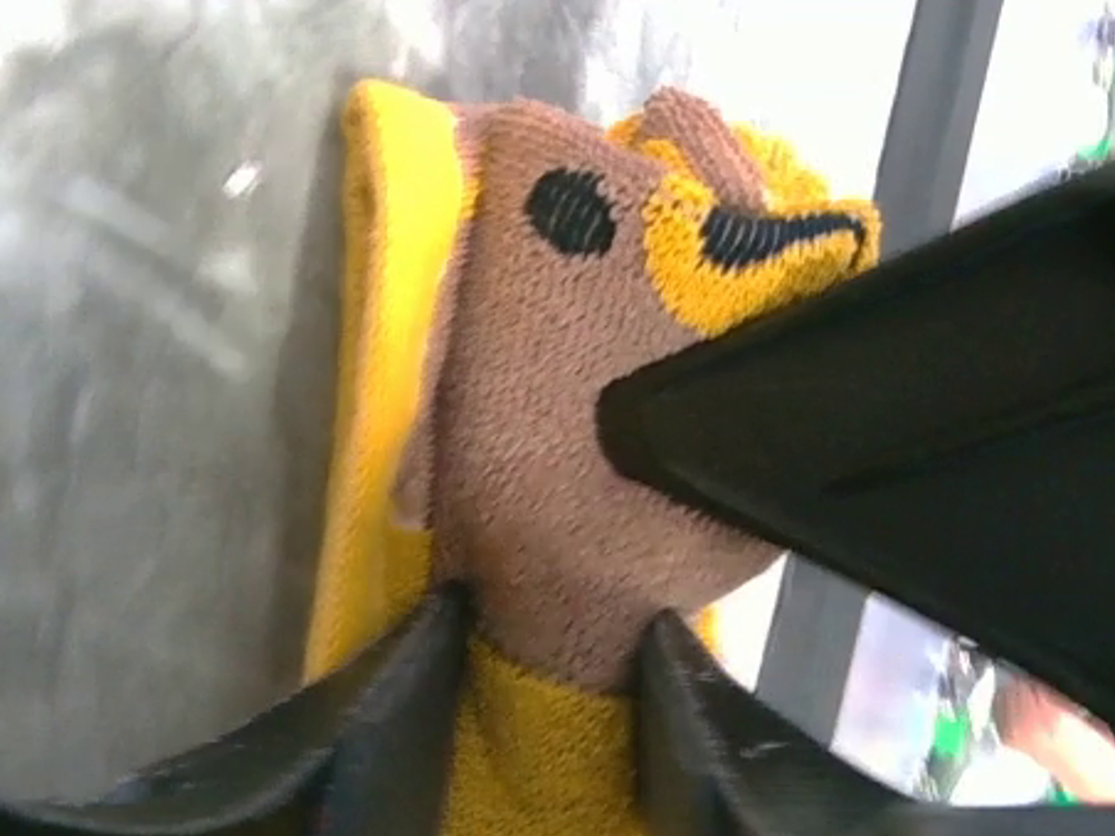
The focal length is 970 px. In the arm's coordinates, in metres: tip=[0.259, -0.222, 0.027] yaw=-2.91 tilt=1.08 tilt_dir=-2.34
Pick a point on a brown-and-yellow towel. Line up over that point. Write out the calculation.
Brown-and-yellow towel: at (538, 250)
Where the gripper would land: (432, 580)
Gap right in the image ≈ 0.000 m
Gap up in the image ≈ 0.055 m
Image right, in the arm's axes = (cos(yaw), sin(yaw)) = (cos(-2.91), sin(-2.91)) = (-0.973, -0.230)
Image up, in the arm's axes = (-sin(yaw), cos(yaw)) = (0.230, -0.973)
Move = gap right × image right + gap up × image up = 0.000 × (-0.973, -0.230) + 0.055 × (0.230, -0.973) = (0.013, -0.054) m
Target = tip + move = (0.259, -0.222) + (0.013, -0.054) = (0.272, -0.276) m
Distance to move = √(0.013² + (-0.054)²) = 0.056 m
Lined up before the move (within 0.02 m)? 0.056 ≥ 0.02, so no
